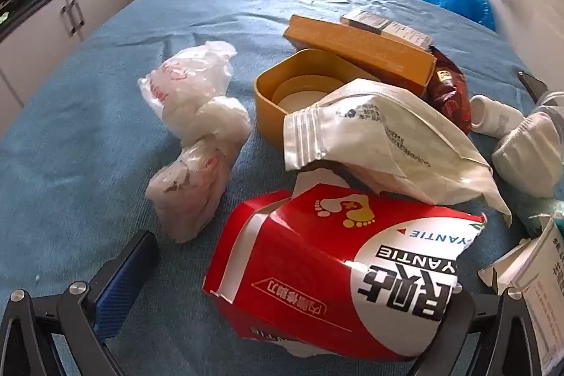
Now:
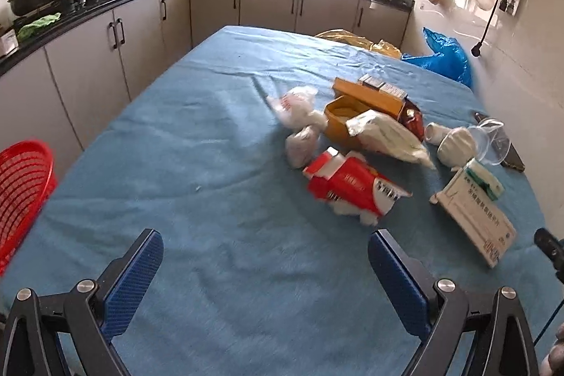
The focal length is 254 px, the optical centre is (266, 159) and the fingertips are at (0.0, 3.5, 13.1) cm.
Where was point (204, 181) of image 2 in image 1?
[44, 266]
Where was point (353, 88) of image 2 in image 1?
[327, 33]
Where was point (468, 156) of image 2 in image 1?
[556, 178]
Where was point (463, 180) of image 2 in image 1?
[550, 246]
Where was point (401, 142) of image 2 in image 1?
[437, 154]
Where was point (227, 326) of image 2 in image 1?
out of view
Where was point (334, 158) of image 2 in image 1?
[246, 227]
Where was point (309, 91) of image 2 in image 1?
[216, 52]
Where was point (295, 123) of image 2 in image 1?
[183, 129]
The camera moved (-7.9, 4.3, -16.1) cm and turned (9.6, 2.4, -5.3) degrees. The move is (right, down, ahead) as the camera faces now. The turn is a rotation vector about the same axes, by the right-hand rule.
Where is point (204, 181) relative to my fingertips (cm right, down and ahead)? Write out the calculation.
In image 1: (44, 266)
Lens distortion: too large to triangulate
Estimated depth: about 24.0 cm
Right of the camera = (x - centre x) * depth / focal length = (204 - 266) * 24.0 / 254 = -5.9 cm
Down from the camera = (y - centre y) * depth / focal length = (181 - 159) * 24.0 / 254 = 2.1 cm
Offset = (right, down, depth) - fingertips = (-5.9, 2.1, 24.0) - (0.0, 3.5, 13.1) = (-5.9, -1.4, 10.9) cm
Would closing now pinch that exact spot? no
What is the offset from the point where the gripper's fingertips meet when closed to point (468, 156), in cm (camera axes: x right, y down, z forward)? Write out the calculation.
In image 1: (556, 178)
Lens distortion: too large to triangulate
Estimated depth: about 23.4 cm
Right of the camera: about 24.4 cm
Down from the camera: about -0.3 cm
Offset = (right, down, depth) - fingertips = (24.4, -0.3, 23.4) - (0.0, 3.5, 13.1) = (24.4, -3.8, 10.3) cm
Would closing now pinch that exact spot? no
